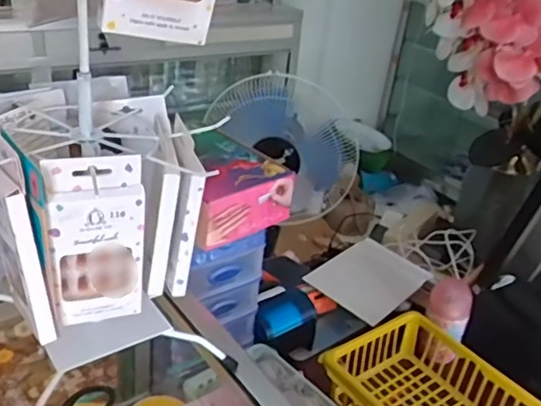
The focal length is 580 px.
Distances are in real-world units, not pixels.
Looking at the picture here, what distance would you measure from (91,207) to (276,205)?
1.138 ft

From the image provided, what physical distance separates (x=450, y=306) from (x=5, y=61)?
53.89 inches

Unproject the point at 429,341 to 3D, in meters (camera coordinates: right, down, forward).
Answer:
(0.248, 0.216, 0.899)

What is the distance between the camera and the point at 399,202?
9.409 ft

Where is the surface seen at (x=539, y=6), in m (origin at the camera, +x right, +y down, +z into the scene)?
(0.416, -0.304, 0.893)

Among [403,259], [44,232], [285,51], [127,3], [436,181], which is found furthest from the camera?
[436,181]

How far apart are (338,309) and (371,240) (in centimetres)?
18.2

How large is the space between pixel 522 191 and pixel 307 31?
183.2 centimetres

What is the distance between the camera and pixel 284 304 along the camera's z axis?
875 millimetres

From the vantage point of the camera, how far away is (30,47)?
160.7 cm

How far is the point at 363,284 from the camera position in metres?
1.05

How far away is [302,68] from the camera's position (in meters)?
2.83

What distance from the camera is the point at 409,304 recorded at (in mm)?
1038

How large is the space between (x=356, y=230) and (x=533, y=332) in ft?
5.14

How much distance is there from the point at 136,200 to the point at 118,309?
10.5 cm

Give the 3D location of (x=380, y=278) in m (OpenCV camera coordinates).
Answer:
(0.203, 0.138, 1.060)

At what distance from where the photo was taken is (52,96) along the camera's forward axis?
482 millimetres

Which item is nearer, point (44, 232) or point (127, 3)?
point (127, 3)

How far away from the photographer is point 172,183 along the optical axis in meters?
0.45

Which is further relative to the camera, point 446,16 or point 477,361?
point 446,16

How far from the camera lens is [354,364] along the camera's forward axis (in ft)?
2.79

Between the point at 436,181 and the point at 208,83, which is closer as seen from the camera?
the point at 208,83

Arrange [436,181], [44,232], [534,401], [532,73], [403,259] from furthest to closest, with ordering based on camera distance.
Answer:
[436,181], [403,259], [532,73], [534,401], [44,232]
